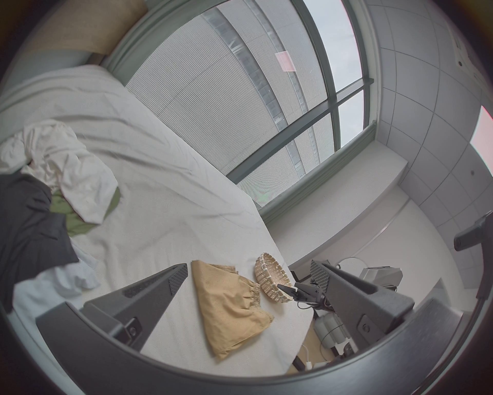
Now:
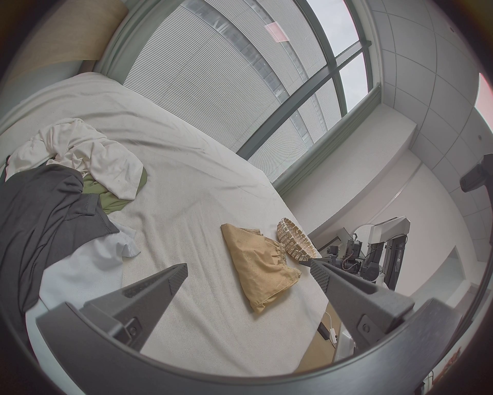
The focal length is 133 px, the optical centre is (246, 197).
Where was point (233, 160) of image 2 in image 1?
[221, 183]
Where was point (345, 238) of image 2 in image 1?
hidden
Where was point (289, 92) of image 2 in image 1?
[288, 122]
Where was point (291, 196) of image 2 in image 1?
[276, 225]
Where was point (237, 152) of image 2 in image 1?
[227, 175]
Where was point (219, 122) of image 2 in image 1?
[213, 142]
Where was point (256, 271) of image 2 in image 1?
[222, 317]
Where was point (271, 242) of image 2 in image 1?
[245, 281]
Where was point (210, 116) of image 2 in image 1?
[206, 135]
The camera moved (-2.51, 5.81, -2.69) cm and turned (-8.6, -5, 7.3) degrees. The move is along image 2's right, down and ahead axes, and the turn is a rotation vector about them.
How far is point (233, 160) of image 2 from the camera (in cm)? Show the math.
Match in image 1: (221, 183)
Lens distortion: small
Without the rotation = (221, 183) rotated by (8.6, 5, -7.3) degrees = (229, 165)
Disparity in y = 165 − 160 = 5 px, too small to triangulate
Depth by eye ≈ 107.8 cm
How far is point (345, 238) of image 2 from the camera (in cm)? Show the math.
Match in image 1: hidden, so can't triangulate
Depth by eye ≈ 180.0 cm
